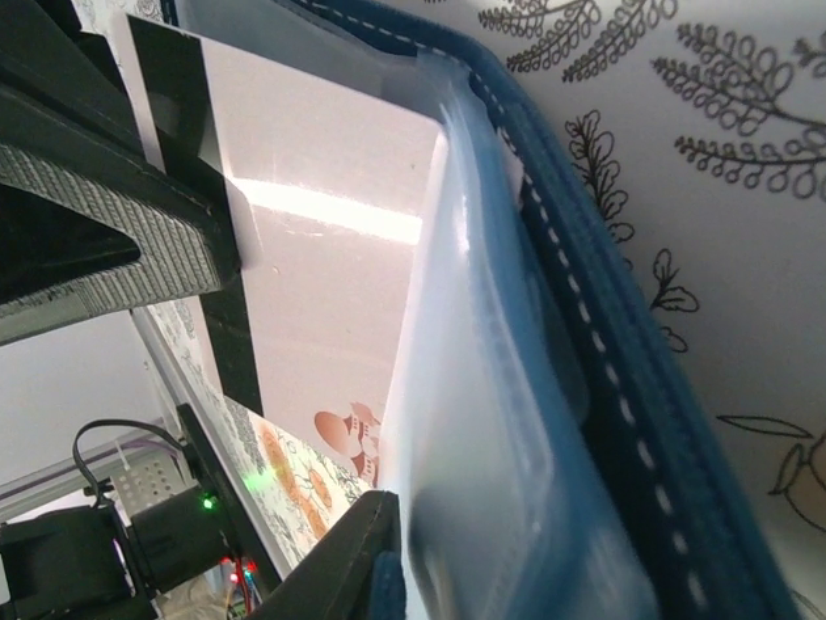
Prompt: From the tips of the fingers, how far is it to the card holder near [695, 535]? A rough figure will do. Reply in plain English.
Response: The distance from the fingertips to the card holder near [695, 535] is 5 cm.

